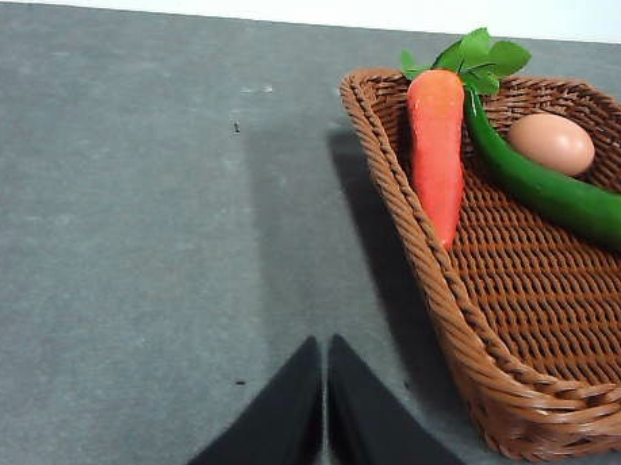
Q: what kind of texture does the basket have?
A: a woven, wicker-like texture
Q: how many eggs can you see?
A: just one
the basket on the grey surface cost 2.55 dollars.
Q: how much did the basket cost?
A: 2.55 dollars
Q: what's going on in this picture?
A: a brown basket holding an orange-red carrot-like vegetable with green leaves, a long green vegetable and an egg sits on a grey surface, with dark gripper tips at the bottom edge.
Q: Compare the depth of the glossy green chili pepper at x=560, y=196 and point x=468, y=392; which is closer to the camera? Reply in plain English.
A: Of the glossy green chili pepper at x=560, y=196 and point x=468, y=392, the shallower in depth is point x=468, y=392.
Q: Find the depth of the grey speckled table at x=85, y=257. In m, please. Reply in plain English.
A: The grey speckled table at x=85, y=257 has a depth from the camera of 0.337m.
